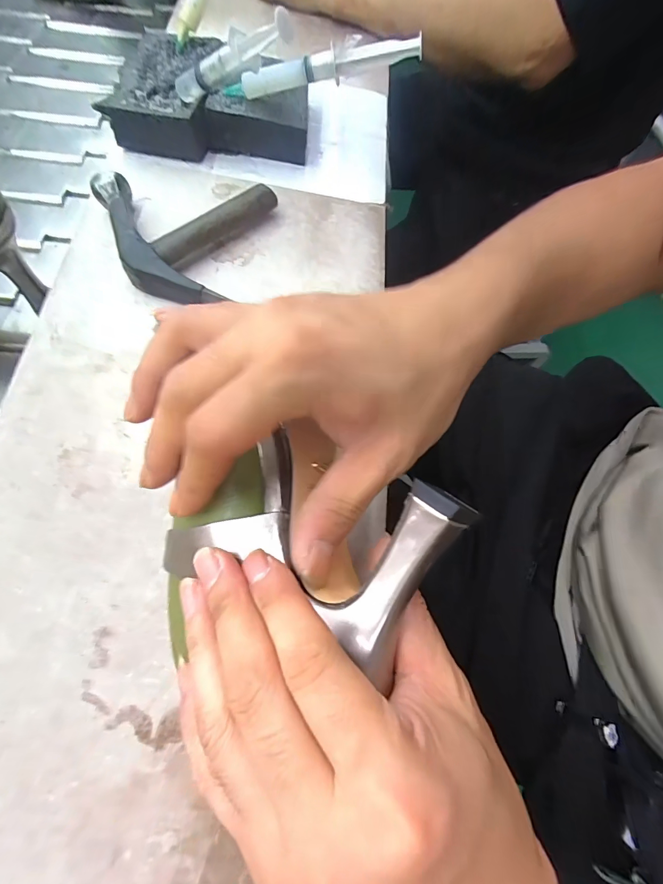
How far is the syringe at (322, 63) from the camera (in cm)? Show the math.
Endpoints: (228, 95), (421, 38)
Physical size ~ 16.0 cm
Size in pixels = sqrt((421 - 228)**2 + (95 - 38)**2) = 201 px
Focal length ~ 390 px
Distance = focal length * physical size / size in pixels = 390 * 16.0 / 201 = 31.0 cm
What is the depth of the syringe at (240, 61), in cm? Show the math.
Endpoints: (176, 92), (291, 24)
Physical size ~ 9.8 cm
Size in pixels = sqrt((291 - 176)**2 + (92 - 24)**2) = 134 px
Distance = focal length * physical size / size in pixels = 390 * 9.8 / 134 = 28.5 cm
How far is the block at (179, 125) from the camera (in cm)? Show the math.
Endpoints: (93, 105), (308, 132)
Physical size ~ 19.7 cm
Size in pixels = sqrt((308 - 93)**2 + (132 - 105)**2) = 217 px
Distance = focal length * physical size / size in pixels = 390 * 19.7 / 217 = 35.4 cm
